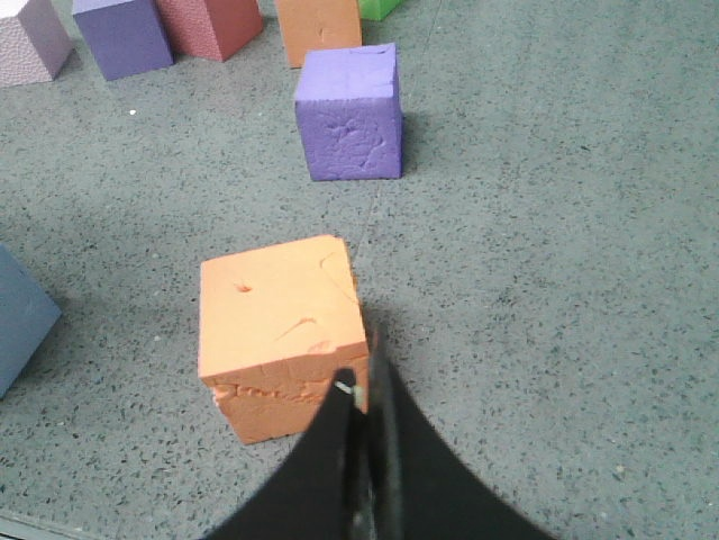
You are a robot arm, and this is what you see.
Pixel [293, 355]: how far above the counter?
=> 5.9 centimetres.
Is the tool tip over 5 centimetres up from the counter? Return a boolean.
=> True.
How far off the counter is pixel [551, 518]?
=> 0.0 centimetres.
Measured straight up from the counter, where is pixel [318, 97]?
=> 6.0 centimetres.
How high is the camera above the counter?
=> 23.2 centimetres.
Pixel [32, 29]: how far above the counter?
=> 4.2 centimetres.
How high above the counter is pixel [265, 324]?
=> 6.0 centimetres.
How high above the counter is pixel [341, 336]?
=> 5.9 centimetres.
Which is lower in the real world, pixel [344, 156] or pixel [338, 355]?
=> Pixel [344, 156].
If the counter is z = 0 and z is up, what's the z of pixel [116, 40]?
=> 3.1 centimetres.
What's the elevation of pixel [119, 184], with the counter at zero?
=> 0.0 centimetres.
